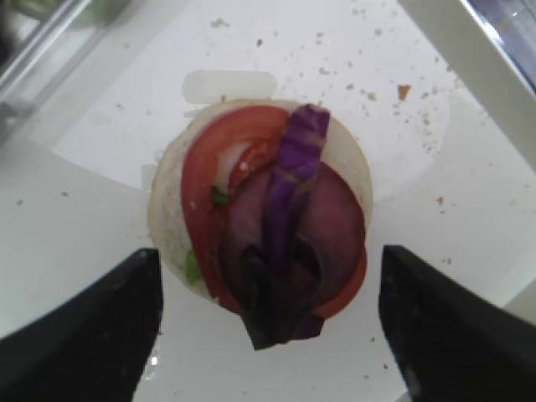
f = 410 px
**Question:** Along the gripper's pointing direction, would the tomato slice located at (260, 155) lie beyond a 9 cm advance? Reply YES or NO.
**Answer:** NO

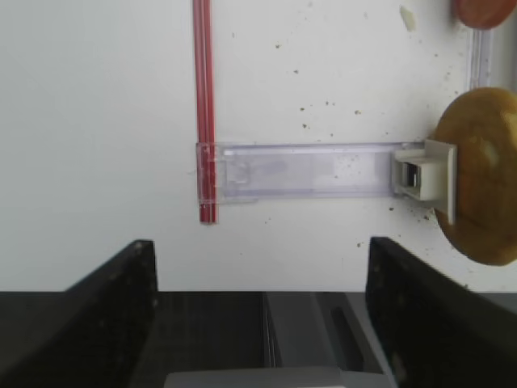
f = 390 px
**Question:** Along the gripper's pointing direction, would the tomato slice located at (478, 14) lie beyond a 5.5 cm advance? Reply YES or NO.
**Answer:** YES

